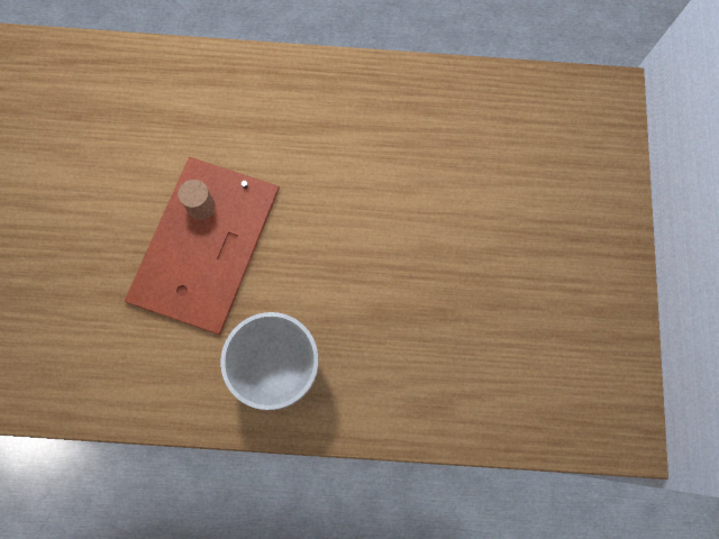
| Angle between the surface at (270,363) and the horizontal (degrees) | 0° |
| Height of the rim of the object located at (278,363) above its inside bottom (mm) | 70 mm |
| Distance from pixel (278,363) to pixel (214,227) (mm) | 174 mm |
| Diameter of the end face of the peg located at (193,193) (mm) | 33 mm |
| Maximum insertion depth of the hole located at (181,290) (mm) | 6 mm |
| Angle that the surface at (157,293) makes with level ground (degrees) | 0° |
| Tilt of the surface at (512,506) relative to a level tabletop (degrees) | 0° |
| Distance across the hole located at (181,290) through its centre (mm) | 13 mm |
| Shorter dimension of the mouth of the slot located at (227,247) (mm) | 13 mm |
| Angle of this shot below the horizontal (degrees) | 75° |
